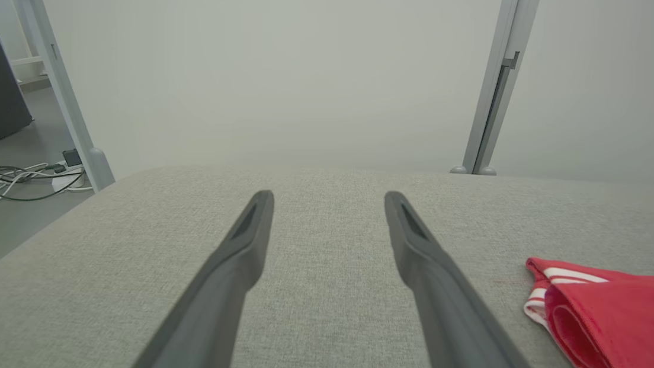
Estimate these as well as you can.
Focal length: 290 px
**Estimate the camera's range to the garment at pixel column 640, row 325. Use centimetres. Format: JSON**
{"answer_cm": 15.1}

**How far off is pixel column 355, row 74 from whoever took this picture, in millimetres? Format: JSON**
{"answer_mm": 634}

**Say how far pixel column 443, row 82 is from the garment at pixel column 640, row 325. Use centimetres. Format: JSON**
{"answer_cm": 56.2}

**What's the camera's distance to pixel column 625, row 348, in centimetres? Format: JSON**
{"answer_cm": 14.5}

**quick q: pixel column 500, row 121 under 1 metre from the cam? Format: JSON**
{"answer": true}

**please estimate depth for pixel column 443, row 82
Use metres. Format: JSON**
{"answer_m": 0.617}

